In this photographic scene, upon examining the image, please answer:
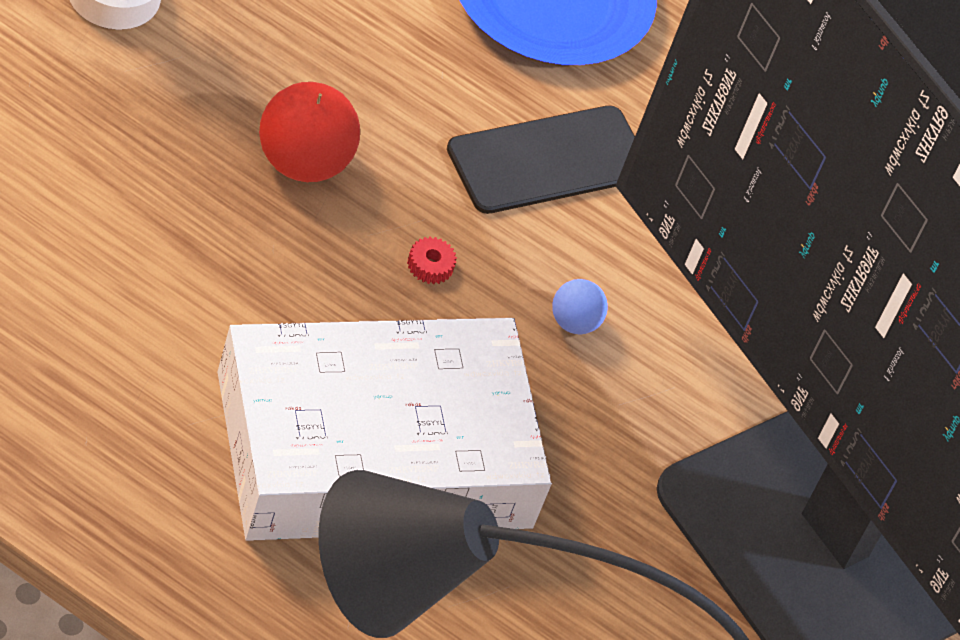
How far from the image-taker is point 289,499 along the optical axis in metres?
2.58

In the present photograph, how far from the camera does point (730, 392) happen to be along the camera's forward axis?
2786mm

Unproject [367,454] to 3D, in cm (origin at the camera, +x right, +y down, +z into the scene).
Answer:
(-8.2, 9.8, 260.3)

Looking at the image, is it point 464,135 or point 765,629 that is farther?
point 464,135

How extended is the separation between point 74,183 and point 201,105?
13.4 centimetres

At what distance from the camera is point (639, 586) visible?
2.66 meters

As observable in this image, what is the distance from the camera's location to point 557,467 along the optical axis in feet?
8.89

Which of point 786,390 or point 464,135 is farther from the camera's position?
point 464,135

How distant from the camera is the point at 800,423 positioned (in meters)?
2.66

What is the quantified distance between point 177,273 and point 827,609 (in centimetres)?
55.6

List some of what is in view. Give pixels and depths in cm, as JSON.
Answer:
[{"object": "phone", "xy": [542, 158], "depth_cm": 287.3}, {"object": "box", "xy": [379, 416], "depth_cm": 262.5}]

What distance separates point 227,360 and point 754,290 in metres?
0.39

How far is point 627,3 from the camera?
2987mm

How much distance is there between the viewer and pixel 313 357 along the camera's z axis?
264.3cm

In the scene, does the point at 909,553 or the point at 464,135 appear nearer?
the point at 909,553

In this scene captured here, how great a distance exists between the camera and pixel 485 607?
262.3cm

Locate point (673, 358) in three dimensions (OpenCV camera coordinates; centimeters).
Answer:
(15.1, 3.0, 279.4)

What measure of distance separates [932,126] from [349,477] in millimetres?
454
